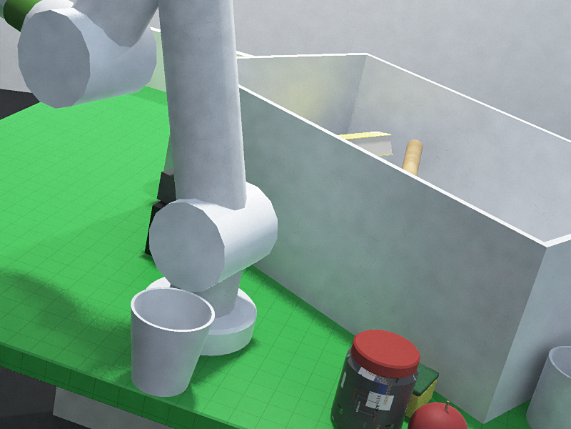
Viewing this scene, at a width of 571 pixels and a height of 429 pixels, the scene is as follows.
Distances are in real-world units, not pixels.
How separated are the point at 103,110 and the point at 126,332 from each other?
0.748m

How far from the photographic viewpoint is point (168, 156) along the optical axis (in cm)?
134.3

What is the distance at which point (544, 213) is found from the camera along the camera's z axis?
4.463 feet

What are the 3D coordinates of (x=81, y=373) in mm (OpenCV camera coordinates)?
(-210, 163, 946)

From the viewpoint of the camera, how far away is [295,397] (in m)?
0.982

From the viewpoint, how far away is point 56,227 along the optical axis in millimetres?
1225

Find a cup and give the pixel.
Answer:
(166, 348)

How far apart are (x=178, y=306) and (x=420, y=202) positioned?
0.292 m

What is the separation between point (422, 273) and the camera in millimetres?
1042

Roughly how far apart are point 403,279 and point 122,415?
1.290 meters

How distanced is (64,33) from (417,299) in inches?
19.05

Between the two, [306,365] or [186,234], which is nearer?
[186,234]

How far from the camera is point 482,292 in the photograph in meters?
0.989

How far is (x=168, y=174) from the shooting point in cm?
118.3

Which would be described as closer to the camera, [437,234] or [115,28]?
[115,28]

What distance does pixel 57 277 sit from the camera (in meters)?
1.107

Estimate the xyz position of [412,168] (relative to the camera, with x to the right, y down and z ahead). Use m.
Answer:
(0.191, -0.069, 1.385)

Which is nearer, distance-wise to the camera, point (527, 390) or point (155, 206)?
point (527, 390)
